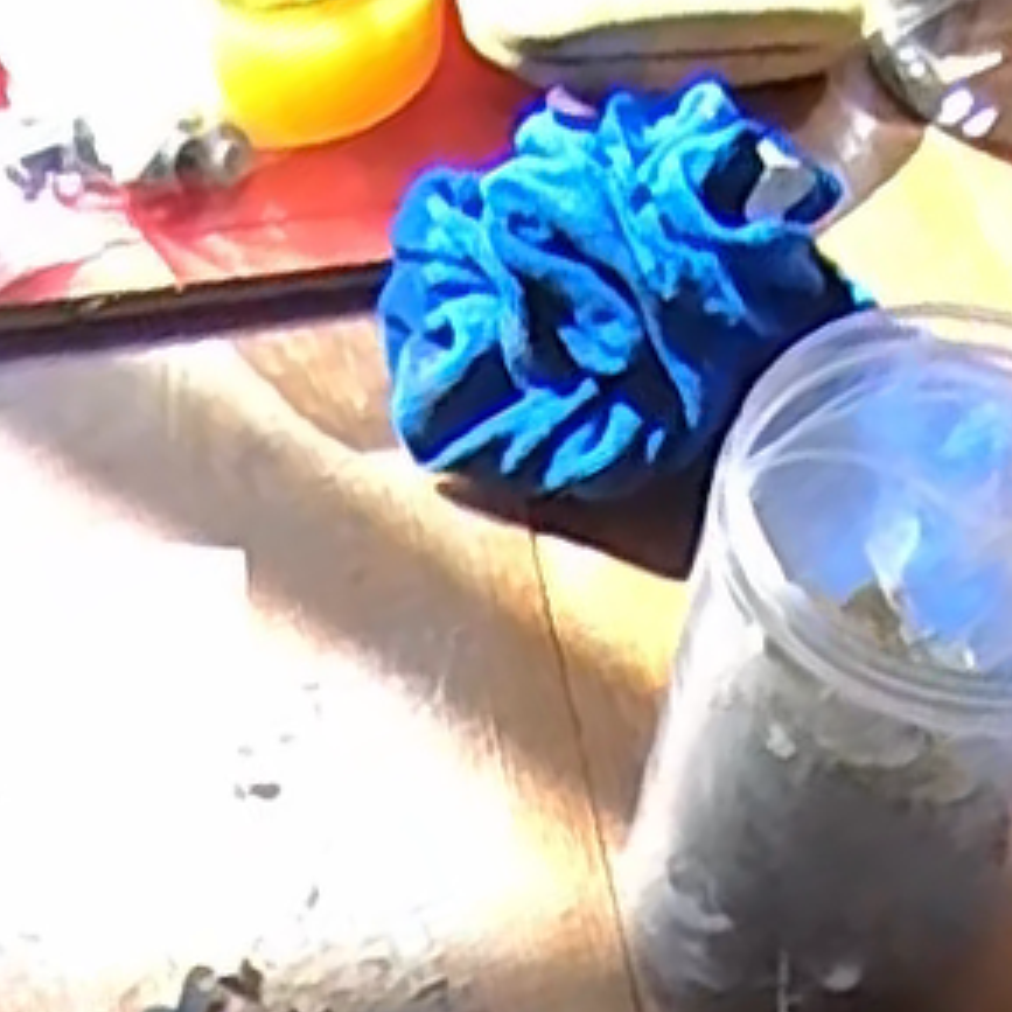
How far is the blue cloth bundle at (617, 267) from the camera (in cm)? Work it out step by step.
Edges: (377, 301), (859, 301)
True size ≈ 15.3 cm
Apparent size = 859 - 377 = 482 px
Focal length ≈ 2020 px
Distance = focal length × true size / apparent size = 2020 × 15.3 / 482 = 64.1 cm
